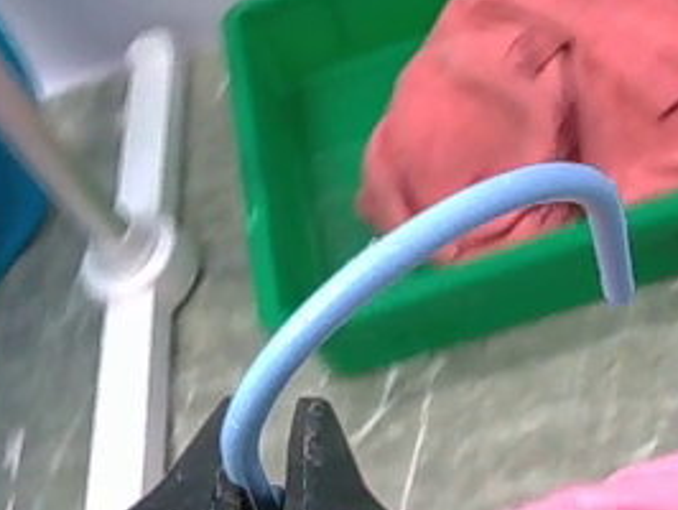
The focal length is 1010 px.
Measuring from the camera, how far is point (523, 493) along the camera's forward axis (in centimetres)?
41.0

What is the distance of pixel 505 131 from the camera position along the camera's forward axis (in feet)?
1.565

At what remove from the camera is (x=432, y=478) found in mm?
426

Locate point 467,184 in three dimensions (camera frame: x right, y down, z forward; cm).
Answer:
(6.1, -3.3, 48.6)

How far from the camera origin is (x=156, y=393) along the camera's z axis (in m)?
0.487

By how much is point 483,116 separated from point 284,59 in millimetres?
159

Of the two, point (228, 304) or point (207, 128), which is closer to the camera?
point (228, 304)

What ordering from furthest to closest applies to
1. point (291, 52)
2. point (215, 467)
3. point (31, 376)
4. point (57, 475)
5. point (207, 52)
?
1. point (207, 52)
2. point (291, 52)
3. point (31, 376)
4. point (57, 475)
5. point (215, 467)

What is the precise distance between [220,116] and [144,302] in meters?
0.158

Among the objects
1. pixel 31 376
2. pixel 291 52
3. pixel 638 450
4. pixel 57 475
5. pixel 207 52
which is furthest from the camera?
pixel 207 52

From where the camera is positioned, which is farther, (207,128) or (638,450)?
(207,128)

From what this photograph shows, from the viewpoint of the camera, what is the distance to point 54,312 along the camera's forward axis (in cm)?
56.3

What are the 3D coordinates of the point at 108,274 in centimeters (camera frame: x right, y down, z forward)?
(-12.1, 1.0, 52.0)

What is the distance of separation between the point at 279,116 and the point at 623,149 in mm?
191

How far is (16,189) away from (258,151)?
0.182 metres

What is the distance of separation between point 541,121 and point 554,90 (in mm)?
23

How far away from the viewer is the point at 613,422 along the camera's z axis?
0.416m

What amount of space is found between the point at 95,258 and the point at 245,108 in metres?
0.111

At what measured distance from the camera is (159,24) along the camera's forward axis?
0.673 m

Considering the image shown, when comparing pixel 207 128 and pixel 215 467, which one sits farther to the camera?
pixel 207 128

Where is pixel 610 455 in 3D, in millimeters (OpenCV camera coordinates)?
(110, 82, 408)

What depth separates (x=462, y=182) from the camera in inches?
19.17

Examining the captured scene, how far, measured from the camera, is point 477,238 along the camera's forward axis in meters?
0.458
